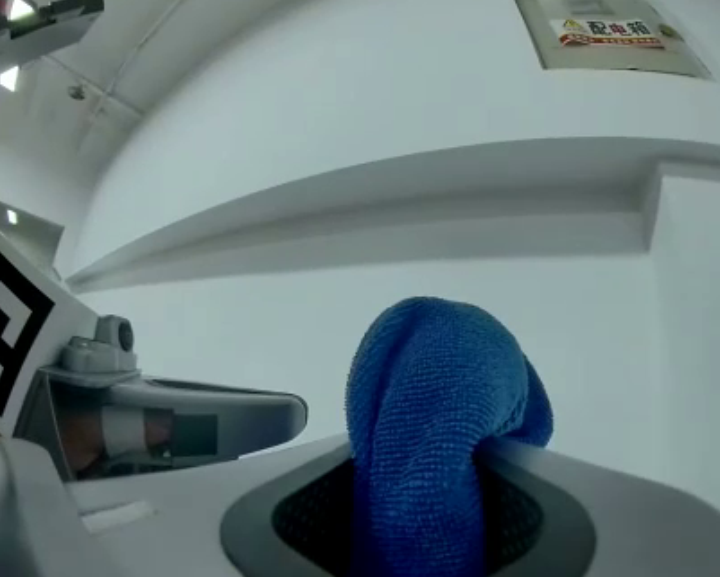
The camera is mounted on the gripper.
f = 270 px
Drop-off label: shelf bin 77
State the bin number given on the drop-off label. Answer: The drop-off label gives shelf bin 77.
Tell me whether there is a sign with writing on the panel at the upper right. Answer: Yes, there is.
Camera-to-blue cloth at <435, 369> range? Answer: 8.4 cm
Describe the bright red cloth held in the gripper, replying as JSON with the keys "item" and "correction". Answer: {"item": "cloth", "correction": "The cloth in the gripper is blue, not bright red."}
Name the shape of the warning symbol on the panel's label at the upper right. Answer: A triangle.
